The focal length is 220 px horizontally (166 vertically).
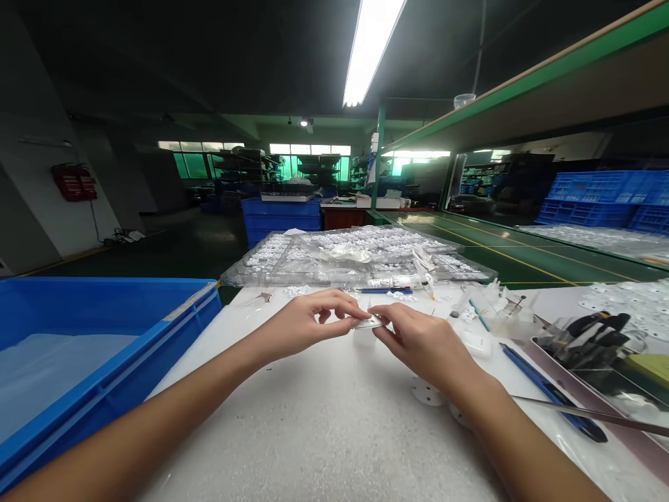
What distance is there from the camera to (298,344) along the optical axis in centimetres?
21.3

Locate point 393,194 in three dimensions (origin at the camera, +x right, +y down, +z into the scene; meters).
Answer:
(0.552, -0.706, 2.027)

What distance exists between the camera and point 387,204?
195.1cm

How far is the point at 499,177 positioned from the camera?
5964 millimetres

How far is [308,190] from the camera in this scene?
69.58 inches

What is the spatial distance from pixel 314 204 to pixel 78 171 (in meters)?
2.19

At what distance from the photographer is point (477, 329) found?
37.6 centimetres

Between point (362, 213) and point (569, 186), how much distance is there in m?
1.47

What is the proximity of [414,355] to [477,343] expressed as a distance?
17.5cm

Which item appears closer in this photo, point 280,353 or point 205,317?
point 280,353

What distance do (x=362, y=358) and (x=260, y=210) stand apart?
1.83 meters

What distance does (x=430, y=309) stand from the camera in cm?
42.7

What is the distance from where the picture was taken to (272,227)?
2011 millimetres

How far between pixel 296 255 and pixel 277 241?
0.554 ft

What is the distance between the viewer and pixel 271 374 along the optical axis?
0.29m

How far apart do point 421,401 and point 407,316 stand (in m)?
0.14

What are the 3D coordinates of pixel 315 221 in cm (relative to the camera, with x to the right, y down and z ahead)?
(-17.6, -37.2, 202.0)

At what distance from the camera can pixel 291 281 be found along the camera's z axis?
1.811 feet

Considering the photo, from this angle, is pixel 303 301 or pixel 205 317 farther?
pixel 205 317

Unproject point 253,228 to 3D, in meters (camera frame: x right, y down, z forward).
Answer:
(-0.749, -0.283, 2.019)
